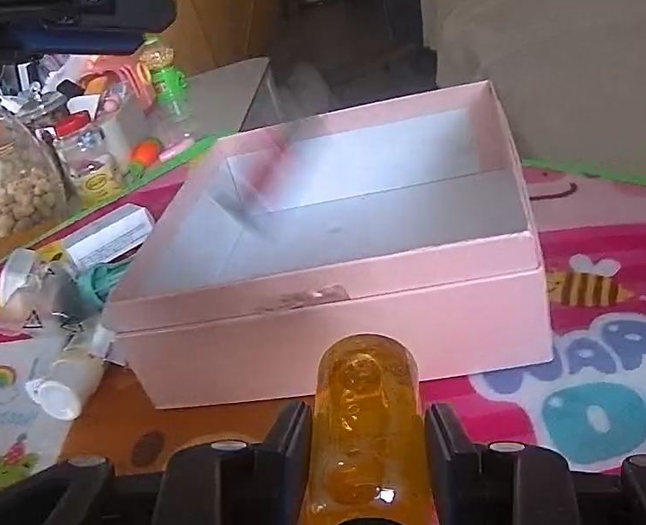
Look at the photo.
At what distance from the camera does the open pink box located at x=357, y=287 appear, in centimeters? -> ~26.8cm.
Find the depth of the small white-capped bottle located at x=67, y=382. Use centimeters. -> ~32.8cm.
What distance is the point at x=616, y=302 from the camera at, in centimeters? -> ~30.3cm.
Along the viewing direction, how far away is the green toy bottle located at x=166, y=83, in centimeters? -> ~143.0cm.
Depth reading at the point at x=470, y=230, in centimeters? -> ~38.3cm.
I'm trying to tell which is farther from the camera, the point at x=263, y=332 or the point at x=54, y=289. -> The point at x=54, y=289.
